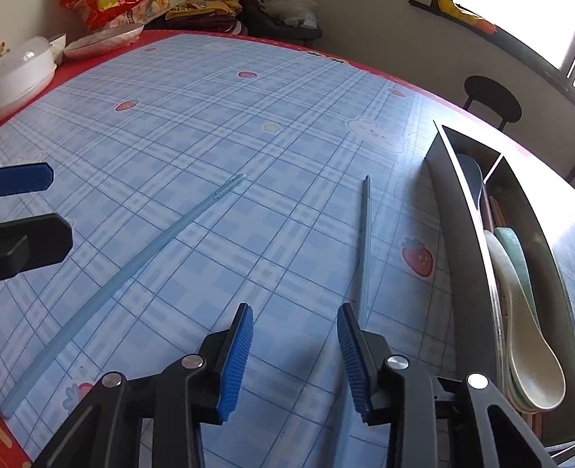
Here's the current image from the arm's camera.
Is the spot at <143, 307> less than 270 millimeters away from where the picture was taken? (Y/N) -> Y
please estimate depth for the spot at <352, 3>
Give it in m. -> The spot at <352, 3> sits about 0.825 meters away.
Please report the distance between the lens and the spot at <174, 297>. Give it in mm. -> I'd estimate 132 millimeters.
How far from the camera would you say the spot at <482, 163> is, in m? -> About 0.235 meters from the camera.
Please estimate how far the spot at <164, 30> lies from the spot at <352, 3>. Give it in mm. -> I'd say 780 millimeters.
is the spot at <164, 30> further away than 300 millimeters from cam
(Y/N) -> Y
